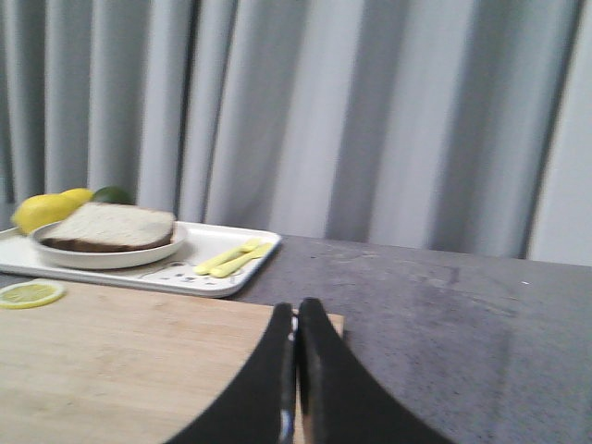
What's the depth to the point at x=273, y=215? Reply in plain English. Answer: It's roughly 852 mm from the lens.
What's the depth to the point at x=430, y=90? Reply in plain English. Answer: It's roughly 728 mm from the lens.
What's the depth to the point at x=244, y=33? Reply in plain English. Answer: It's roughly 750 mm from the lens.
